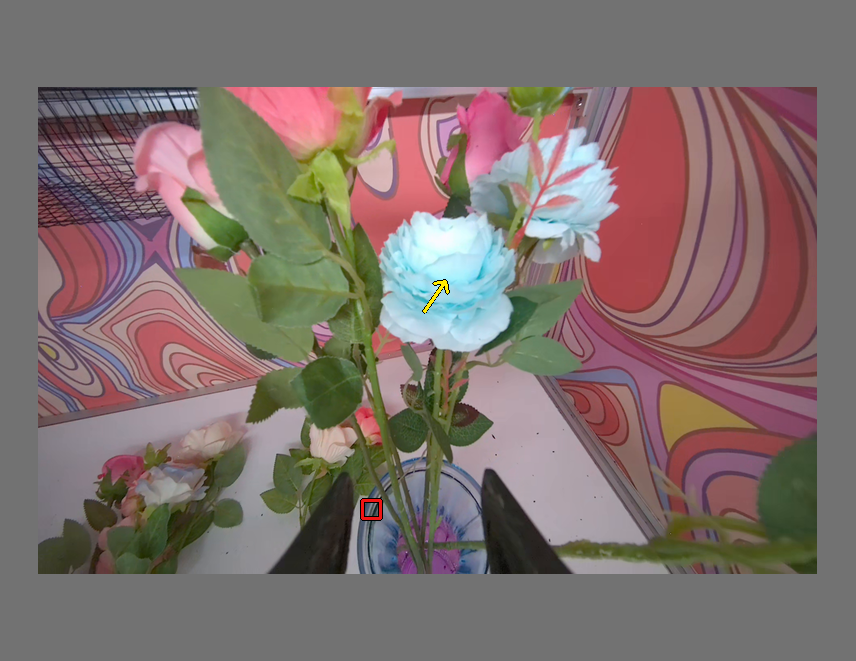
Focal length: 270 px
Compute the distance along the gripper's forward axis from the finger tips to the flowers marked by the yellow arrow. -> 56 mm
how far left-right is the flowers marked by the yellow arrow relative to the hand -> right 16 mm
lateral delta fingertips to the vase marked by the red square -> left 29 mm
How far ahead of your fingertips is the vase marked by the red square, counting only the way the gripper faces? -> 67 mm
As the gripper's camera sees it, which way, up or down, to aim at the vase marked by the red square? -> down
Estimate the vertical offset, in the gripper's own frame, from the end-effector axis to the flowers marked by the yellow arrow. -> up 51 mm
